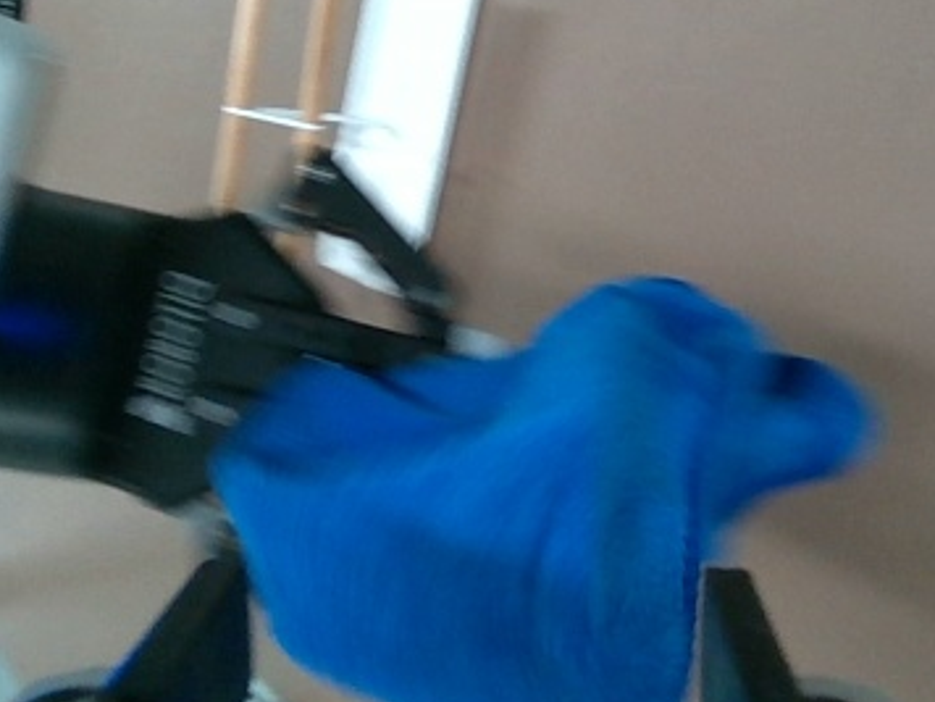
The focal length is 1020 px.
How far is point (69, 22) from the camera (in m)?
1.090
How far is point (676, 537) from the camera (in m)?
0.167
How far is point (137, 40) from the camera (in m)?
0.999
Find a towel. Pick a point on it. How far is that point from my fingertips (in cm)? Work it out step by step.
Where the fingertips would meet: pixel (480, 608), depth ~ 16.4 cm
Towel: pixel (518, 550), depth ~ 16.7 cm
Forward = object depth - fingertip depth = 16.7 - 16.4 = 0.3 cm
Right of the fingertips ~ 0.6 cm
Down from the fingertips ~ -0.8 cm
Straight-line distance = sqrt(forward**2 + right**2 + down**2) = sqrt(0.3**2 + 0.6**2 + (-0.8)**2) = 1.0 cm
